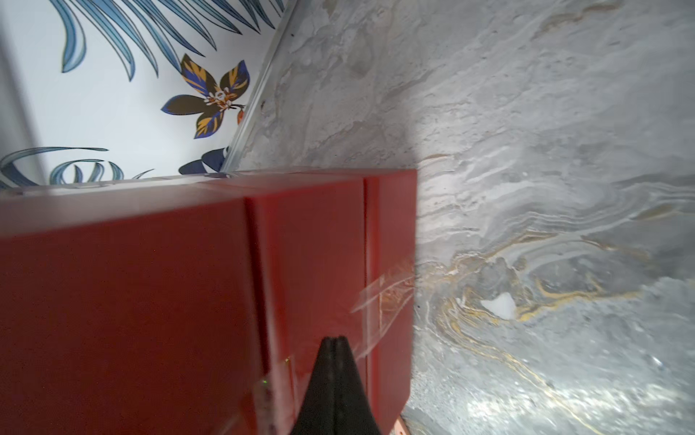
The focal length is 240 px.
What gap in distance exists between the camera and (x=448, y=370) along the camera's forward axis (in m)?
0.211

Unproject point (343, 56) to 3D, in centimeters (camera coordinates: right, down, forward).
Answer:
(0.6, -13.9, 23.2)

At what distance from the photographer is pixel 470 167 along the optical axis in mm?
175

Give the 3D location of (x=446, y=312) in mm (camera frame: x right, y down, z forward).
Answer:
(92, 78, 204)

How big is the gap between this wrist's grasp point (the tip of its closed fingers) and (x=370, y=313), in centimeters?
6.7

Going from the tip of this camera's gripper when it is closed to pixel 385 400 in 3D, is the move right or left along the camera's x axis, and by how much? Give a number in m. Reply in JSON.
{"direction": "right", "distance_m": 0.038}

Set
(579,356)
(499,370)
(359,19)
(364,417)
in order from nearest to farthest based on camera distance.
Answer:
(364,417) → (579,356) → (499,370) → (359,19)

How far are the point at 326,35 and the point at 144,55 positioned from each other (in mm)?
231

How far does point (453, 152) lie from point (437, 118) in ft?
0.089

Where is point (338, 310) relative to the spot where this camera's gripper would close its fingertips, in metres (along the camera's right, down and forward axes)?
(0.000, -0.002, 0.035)

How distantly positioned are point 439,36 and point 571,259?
0.162m

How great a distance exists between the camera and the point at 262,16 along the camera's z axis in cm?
30.5

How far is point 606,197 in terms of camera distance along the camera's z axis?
0.133 metres

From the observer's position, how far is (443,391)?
0.217 m

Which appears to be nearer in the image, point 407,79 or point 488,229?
point 488,229

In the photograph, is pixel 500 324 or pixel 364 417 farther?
pixel 500 324

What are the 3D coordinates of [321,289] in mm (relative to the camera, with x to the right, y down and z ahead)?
(-8, 34, 118)

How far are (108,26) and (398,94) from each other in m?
0.317

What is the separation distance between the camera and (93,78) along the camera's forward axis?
28.5 cm

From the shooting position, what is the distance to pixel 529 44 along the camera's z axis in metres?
0.144

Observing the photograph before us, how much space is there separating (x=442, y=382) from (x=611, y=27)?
0.821 feet

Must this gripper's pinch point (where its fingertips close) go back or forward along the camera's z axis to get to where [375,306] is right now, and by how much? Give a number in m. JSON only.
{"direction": "forward", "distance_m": 0.067}

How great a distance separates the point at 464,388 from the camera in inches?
8.03

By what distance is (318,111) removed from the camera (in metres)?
0.264

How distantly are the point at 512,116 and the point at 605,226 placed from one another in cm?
7.8

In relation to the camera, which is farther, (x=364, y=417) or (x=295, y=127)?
(x=295, y=127)

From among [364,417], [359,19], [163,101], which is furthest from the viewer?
[163,101]
